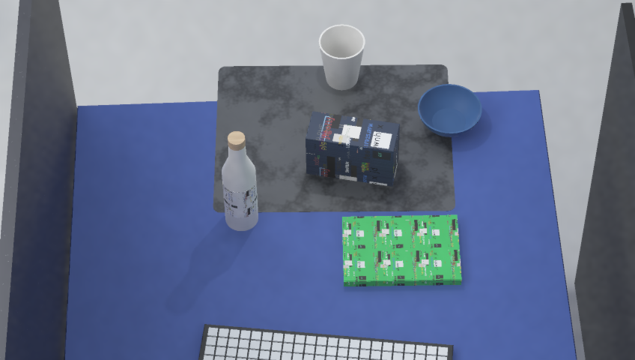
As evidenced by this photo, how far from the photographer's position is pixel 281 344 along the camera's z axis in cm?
330.5

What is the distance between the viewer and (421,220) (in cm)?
346.3

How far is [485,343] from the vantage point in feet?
10.888

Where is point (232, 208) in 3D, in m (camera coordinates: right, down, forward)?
(-0.152, 0.052, 3.424)

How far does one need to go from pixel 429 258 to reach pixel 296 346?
11.82 inches

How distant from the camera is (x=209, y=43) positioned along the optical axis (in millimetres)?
4654

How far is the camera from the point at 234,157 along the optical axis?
3328 millimetres

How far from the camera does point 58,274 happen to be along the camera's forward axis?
3.304 m

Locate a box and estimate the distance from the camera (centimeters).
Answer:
[352, 148], 346.5 centimeters

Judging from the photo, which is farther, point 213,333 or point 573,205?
point 573,205

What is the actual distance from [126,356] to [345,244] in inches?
17.38

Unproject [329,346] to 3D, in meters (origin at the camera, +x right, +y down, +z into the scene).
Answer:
(0.021, 0.287, 3.302)

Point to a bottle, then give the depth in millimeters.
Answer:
(239, 185), 3365 millimeters

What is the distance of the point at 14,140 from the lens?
9.517 ft

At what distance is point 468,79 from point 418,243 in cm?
121.2

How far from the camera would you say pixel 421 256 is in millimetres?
3414

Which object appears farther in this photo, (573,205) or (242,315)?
(573,205)

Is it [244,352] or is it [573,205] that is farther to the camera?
[573,205]

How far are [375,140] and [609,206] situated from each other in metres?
0.534
